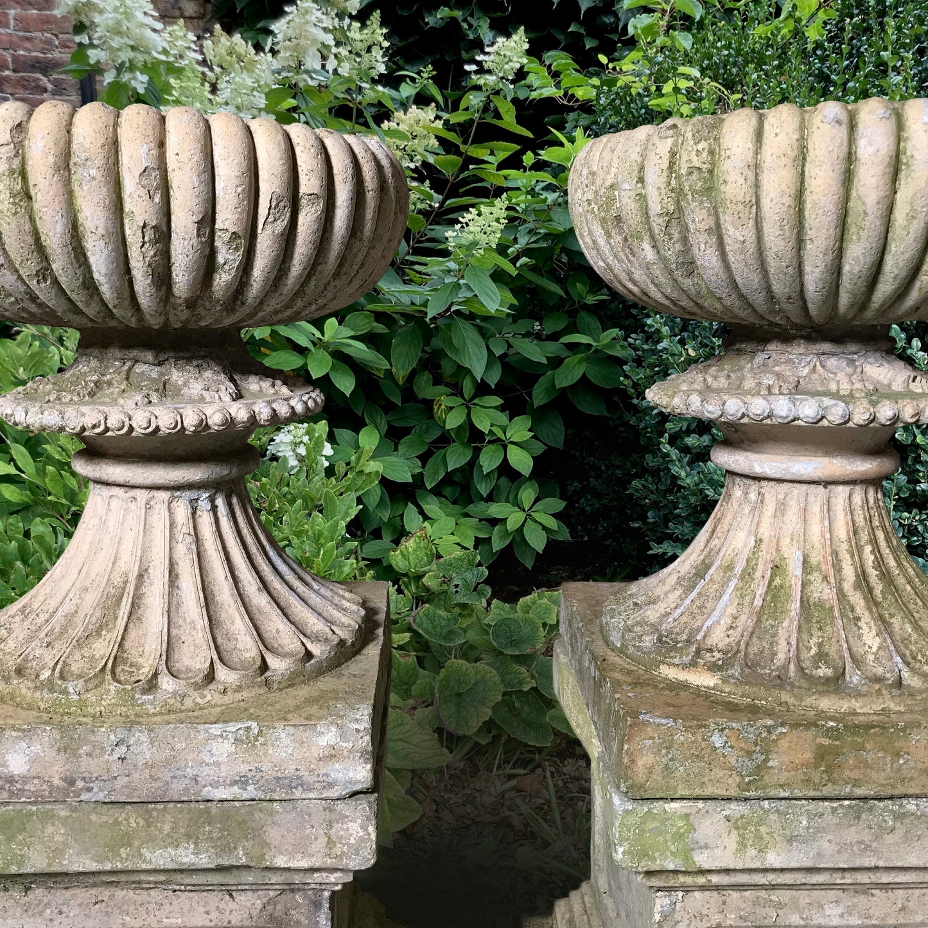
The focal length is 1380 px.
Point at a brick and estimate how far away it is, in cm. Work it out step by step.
Pixel: (40, 22)
Opposite edges: (13, 20), (70, 24)
Apparent size = √((70 − 13)² + (24 − 20)²) = 57 px
Real size ≈ 20.0 cm
Depth = focal length × real size ÷ apparent size = 1380 × 20.0 ÷ 57 = 484.2 cm
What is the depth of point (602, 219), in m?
2.507
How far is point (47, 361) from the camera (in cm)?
381.3
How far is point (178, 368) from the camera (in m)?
2.550
